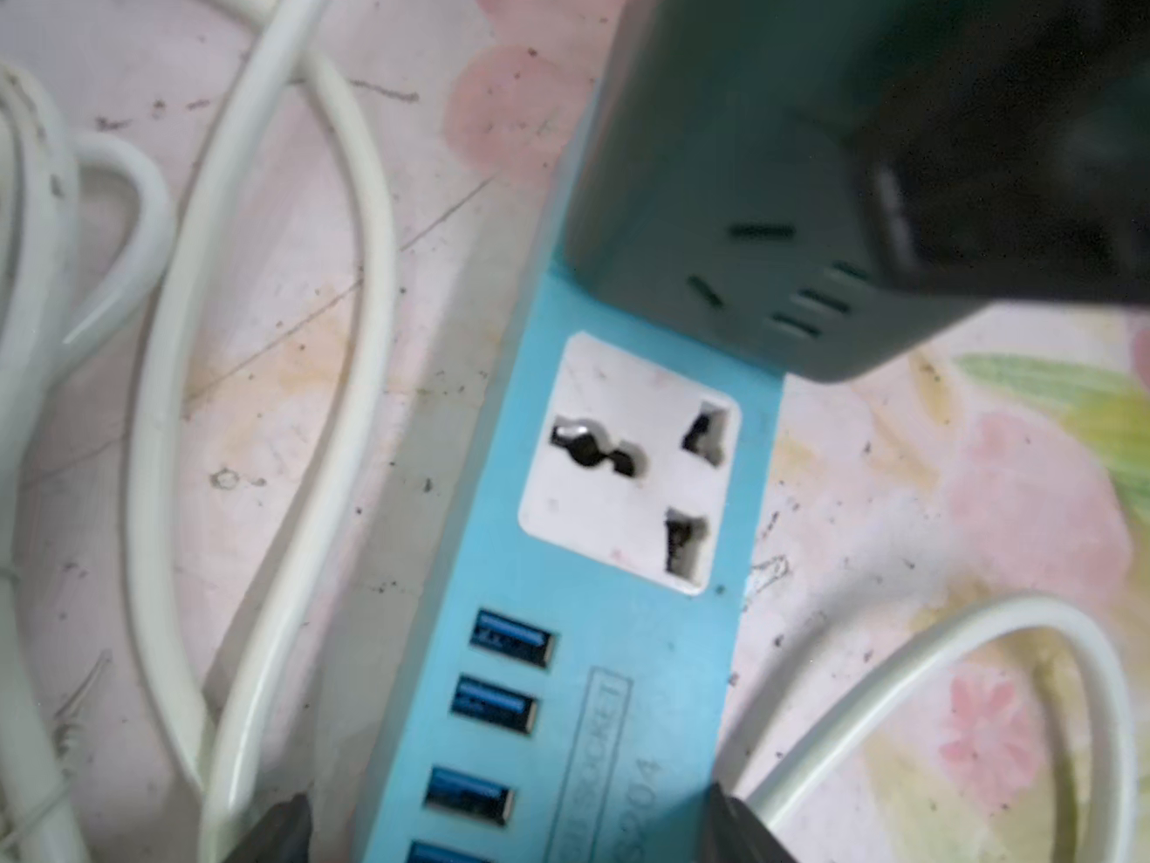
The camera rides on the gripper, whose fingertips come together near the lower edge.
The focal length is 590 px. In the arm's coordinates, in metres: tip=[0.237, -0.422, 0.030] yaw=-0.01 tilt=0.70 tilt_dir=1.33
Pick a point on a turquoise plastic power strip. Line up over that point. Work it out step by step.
Turquoise plastic power strip: pixel (525, 835)
Where the gripper would land: (505, 835)
Offset right in the picture ≈ 0.001 m
Offset up in the picture ≈ 0.004 m
Picture right, in the arm's axes = (cos(yaw), sin(yaw)) = (cos(-0.01), sin(-0.01)) = (1.000, -0.010)
Picture up, in the arm's axes = (-sin(yaw), cos(yaw)) = (0.010, 1.000)
Move = offset right × picture right + offset up × picture up = 0.001 × (1.000, -0.010) + 0.004 × (0.010, 1.000) = (0.001, 0.004) m
New position = tip + move = (0.237, -0.422) + (0.001, 0.004) = (0.238, -0.418) m
Length of the move = √(0.001² + 0.004²) = 0.004 m
Lined up to begin with (within 0.02 m)? 0.004 < 0.02, so yes
